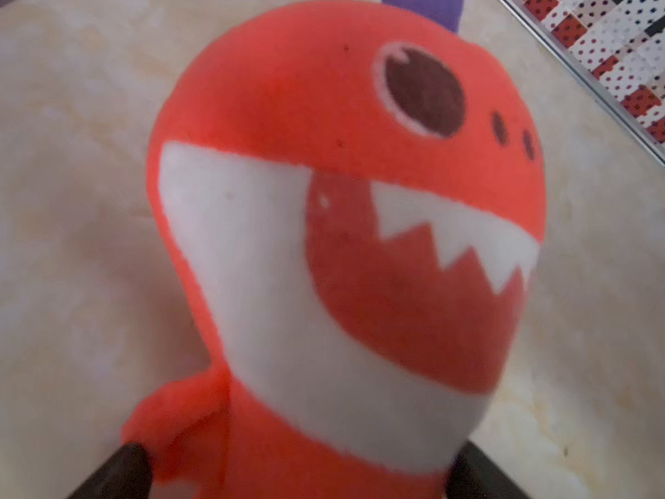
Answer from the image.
The range from the camera to the red plush dinosaur seen at [333, 208] is 0.073 metres.
In this image, the depth of the point at [144, 29] is roughly 0.167 metres.
The camera's distance to the point at [600, 458] is greater than its distance to the point at [122, 359] by 0.071 metres.
